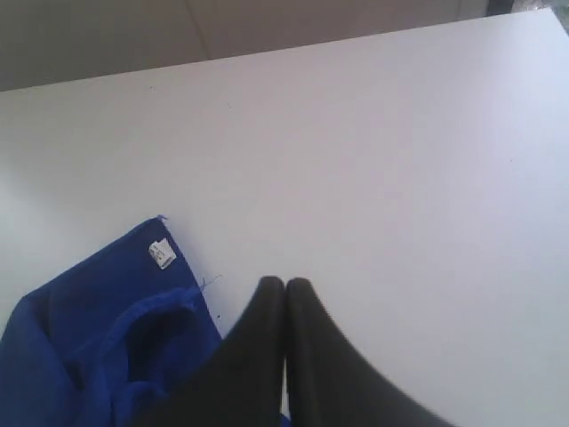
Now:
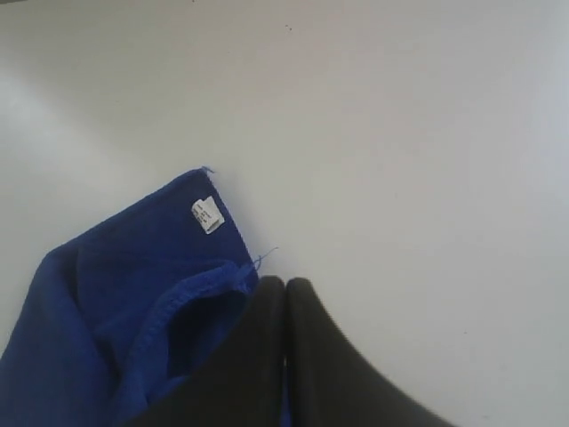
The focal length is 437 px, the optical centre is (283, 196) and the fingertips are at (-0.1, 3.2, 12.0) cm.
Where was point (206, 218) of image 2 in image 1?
[161, 256]
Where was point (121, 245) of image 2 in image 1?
[87, 284]
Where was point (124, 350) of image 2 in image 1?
[90, 357]
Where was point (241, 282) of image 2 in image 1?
[189, 301]
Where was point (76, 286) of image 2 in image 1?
[48, 322]
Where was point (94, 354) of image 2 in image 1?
[63, 373]
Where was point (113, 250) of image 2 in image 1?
[80, 288]
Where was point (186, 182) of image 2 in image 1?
[143, 229]
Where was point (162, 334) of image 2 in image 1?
[123, 342]
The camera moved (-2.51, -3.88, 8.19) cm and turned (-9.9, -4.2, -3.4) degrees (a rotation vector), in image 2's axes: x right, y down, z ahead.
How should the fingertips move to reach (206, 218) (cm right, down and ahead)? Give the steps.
Same point in image 1: (161, 256)
Lens distortion: small
Corrected for the turn = (161, 256) rotated by (9.9, 4.2, 3.4) degrees = (195, 174)
Shift in y = 174 - 218 = -44 px
Pixels from centre = 174 - 196 = -22 px
Depth = (focal length * move down - pixels from centre * move ahead) / shift = (437 * (-3.88) - (-22) * 8.19) / (-44) = (-1695.56 - (-180.18)) / (-44) = -1515.38 / (-44) = 34.4 cm
Right of the camera = (x - centre x) * depth / focal length = (206 - 283) * 34.4 / 437 = -6.1 cm
Down from the camera = (y - centre y) * depth / focal length = (218 - 196) * 34.4 / 437 = 1.7 cm
Offset = (right, down, depth) - fingertips = (-6.1, 1.7, 34.4) - (-0.1, 3.2, 12.0) = (-6.0, -1.5, 22.4) cm
Between the fingers? no
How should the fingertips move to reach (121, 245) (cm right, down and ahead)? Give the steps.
Same point in image 1: (87, 284)
Lens distortion: small
Corrected for the turn = (87, 284) rotated by (9.9, 4.2, 3.4) degrees = (125, 196)
Shift in y = 196 - 245 = -49 px
Pixels from centre = 196 - 196 = 0 px
Depth = (focal length * move down - pixels from centre * move ahead) / shift = (437 * (-3.88) - 0 * 8.19) / (-49) = (-1695.56 - 0) / (-49) = -1695.56 / (-49) = 34.6 cm
Right of the camera = (x - centre x) * depth / focal length = (121 - 283) * 34.6 / 437 = -12.8 cm
Down from the camera = (y - centre y) * depth / focal length = (245 - 196) * 34.6 / 437 = 3.9 cm
Offset = (right, down, depth) - fingertips = (-12.8, 3.9, 34.6) - (-0.1, 3.2, 12.0) = (-12.7, 0.7, 22.6) cm
Between the fingers? no
